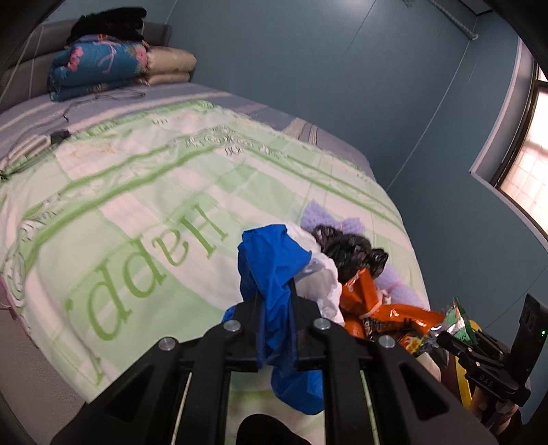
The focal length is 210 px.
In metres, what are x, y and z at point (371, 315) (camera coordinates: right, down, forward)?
(0.106, 0.090, 0.200)

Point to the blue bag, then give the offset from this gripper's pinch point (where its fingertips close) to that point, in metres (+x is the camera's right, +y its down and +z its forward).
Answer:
(271, 260), offset (-0.001, -0.021, -0.026)

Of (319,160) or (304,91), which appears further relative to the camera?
(304,91)

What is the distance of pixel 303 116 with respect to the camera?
1518 mm

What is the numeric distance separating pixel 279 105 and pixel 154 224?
1.654 meters

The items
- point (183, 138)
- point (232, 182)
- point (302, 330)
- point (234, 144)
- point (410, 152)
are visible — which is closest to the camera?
point (302, 330)

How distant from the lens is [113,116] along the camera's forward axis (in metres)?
0.516

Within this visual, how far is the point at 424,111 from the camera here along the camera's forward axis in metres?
1.167

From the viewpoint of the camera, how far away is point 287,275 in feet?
0.340

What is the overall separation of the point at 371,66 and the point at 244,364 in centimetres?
186.2

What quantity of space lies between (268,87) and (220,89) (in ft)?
1.455

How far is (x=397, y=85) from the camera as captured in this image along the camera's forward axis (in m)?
1.130

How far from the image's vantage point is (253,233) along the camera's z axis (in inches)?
4.58

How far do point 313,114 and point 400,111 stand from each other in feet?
2.408

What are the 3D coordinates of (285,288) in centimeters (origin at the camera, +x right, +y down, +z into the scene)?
(0.6, 2.7, 10.1)

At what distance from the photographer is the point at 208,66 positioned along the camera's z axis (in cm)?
140.7

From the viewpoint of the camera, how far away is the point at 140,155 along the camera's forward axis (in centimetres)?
35.5

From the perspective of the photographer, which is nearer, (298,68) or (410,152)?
(298,68)
